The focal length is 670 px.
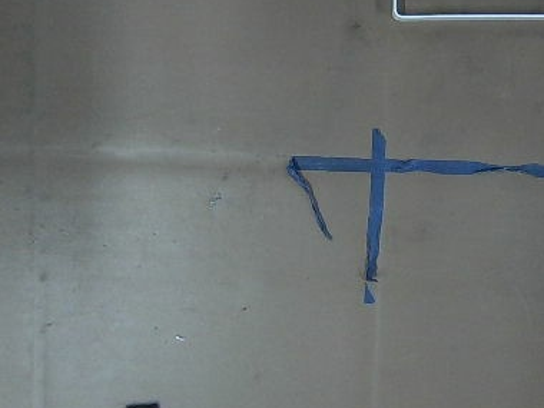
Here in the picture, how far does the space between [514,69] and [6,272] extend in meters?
0.401

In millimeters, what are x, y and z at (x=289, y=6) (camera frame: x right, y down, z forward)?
(13, -141, 470)

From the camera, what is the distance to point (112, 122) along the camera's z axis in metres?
0.491

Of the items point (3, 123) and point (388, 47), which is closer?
point (388, 47)

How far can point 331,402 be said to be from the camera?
50.1 centimetres

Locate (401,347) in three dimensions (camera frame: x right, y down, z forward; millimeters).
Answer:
(96, 106, 491)

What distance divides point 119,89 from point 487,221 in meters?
0.283

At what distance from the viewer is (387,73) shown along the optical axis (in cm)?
46.9

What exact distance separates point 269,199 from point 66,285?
16.5 cm

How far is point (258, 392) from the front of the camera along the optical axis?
505mm

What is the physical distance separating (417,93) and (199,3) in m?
0.169

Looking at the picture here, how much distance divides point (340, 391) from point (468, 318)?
11.0 centimetres

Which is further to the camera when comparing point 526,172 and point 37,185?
point 37,185

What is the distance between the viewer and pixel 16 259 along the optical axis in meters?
0.510

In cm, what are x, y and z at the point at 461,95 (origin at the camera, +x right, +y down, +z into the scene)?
(13.5, -7.8, 46.6)

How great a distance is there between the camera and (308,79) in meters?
0.475

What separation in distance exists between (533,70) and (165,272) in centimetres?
30.4

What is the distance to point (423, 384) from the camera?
0.493 meters

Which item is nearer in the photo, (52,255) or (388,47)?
(388,47)

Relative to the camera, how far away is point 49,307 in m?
0.512

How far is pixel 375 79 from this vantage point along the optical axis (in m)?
0.470
